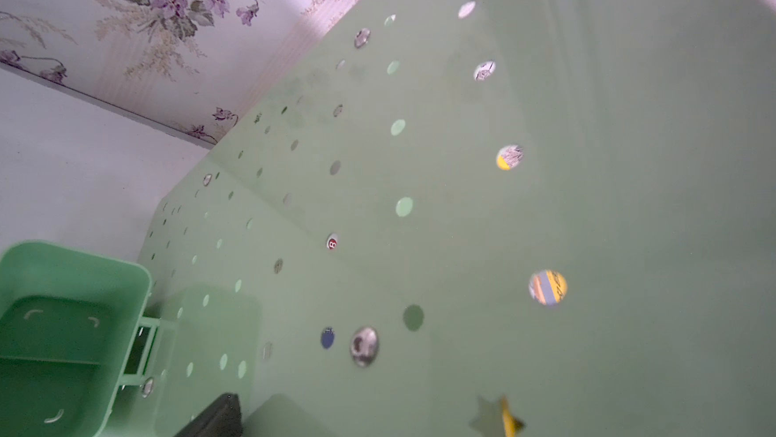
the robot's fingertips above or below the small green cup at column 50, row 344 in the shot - below
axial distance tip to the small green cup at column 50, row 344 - 9.5 centimetres
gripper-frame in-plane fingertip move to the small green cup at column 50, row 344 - 23.1 centimetres left, 6.6 centimetres down
